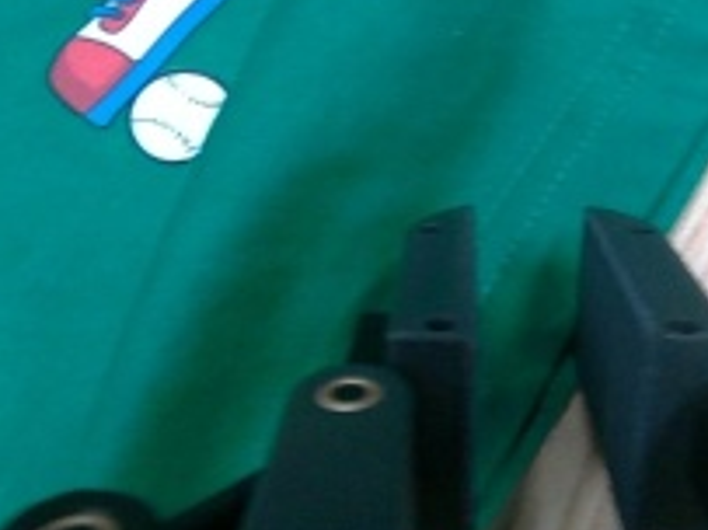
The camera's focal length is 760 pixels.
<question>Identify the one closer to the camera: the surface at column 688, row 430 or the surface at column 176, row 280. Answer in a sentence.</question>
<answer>The surface at column 688, row 430 is closest.</answer>
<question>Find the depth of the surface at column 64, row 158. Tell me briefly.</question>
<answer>136 mm from the camera.</answer>
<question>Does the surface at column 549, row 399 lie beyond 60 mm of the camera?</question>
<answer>Yep</answer>
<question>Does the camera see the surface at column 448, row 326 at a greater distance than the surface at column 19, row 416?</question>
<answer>Nope</answer>
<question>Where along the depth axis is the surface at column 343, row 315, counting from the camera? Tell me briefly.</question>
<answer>Approximately 98 mm.</answer>
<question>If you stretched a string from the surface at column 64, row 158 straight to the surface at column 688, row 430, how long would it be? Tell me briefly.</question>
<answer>Estimated: 110 mm.</answer>
